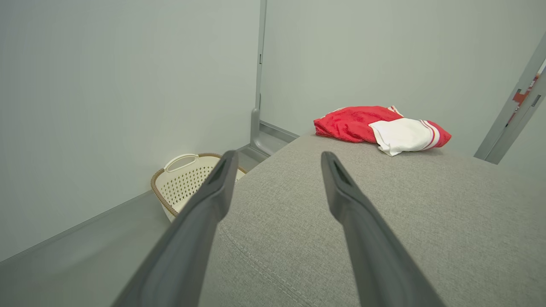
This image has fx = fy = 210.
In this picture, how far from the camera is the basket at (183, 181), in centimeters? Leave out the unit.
70
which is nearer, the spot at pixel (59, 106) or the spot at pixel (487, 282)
spot at pixel (487, 282)
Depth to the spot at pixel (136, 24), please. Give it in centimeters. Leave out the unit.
46
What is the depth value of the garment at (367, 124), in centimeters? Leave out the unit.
46
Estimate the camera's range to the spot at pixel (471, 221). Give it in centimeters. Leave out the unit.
27
